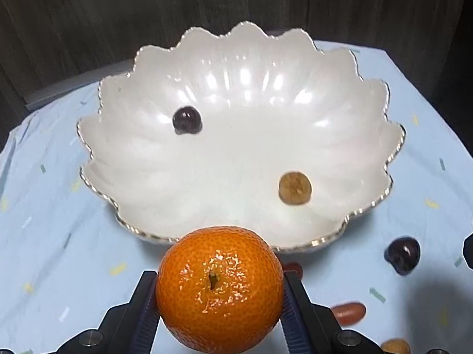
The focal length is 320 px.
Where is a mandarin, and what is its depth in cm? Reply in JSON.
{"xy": [221, 277], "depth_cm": 9.6}
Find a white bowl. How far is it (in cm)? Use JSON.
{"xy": [281, 105], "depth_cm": 34.2}
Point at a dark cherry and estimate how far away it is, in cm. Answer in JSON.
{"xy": [401, 253], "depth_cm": 21.9}
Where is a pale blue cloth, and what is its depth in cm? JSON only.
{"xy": [52, 261], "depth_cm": 26.3}
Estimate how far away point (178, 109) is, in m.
0.321
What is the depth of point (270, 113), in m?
0.338
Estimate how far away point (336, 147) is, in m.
0.294
